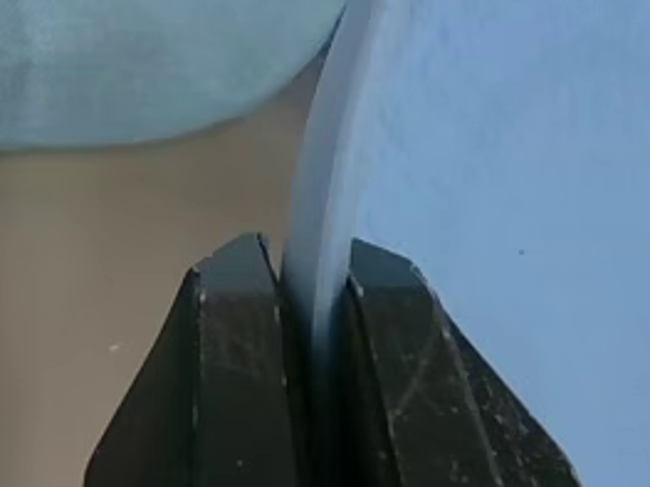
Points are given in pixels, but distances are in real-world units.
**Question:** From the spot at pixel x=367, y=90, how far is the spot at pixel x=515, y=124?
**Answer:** 6.2 cm

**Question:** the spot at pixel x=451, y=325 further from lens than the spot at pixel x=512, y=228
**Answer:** no

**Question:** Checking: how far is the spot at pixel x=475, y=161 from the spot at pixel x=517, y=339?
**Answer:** 2.6 cm

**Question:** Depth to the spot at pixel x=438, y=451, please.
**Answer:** 6.9 cm

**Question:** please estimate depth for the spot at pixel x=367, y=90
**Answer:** 8.8 cm

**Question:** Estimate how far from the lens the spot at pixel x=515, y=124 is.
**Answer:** 14.5 cm

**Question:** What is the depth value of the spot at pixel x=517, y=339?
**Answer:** 14.0 cm

